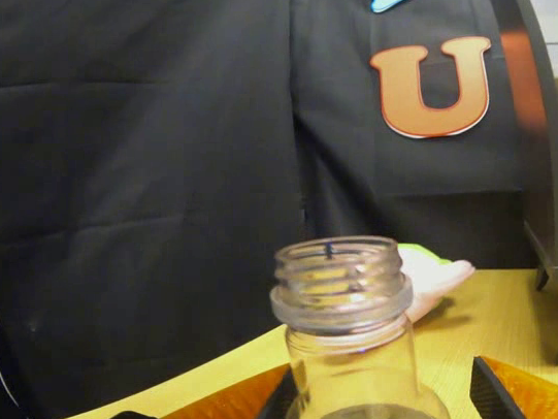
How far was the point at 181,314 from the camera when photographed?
736mm

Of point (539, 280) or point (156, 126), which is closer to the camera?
point (539, 280)

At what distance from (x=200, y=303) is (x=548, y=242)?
0.724 meters

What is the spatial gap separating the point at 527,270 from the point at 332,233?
0.478 meters

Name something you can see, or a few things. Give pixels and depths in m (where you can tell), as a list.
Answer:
- pale cloth (434, 275): 0.365 m
- bottle (365, 393)

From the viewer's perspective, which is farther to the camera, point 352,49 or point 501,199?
point 352,49

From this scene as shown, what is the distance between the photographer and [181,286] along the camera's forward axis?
2.429ft

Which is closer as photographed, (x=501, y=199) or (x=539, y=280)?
(x=539, y=280)

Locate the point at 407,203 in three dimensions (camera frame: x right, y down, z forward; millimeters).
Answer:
(284, -15, 688)

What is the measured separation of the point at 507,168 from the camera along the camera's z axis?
541 mm

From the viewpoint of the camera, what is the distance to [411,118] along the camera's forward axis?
67.6cm

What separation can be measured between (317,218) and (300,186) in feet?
0.347

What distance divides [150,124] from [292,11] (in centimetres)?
59.7

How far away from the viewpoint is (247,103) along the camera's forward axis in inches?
31.90

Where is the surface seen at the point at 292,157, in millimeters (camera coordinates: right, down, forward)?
(31, -153, 858)

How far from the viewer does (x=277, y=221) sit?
2.755 ft

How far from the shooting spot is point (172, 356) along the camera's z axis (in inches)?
28.19

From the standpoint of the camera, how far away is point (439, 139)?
635 millimetres
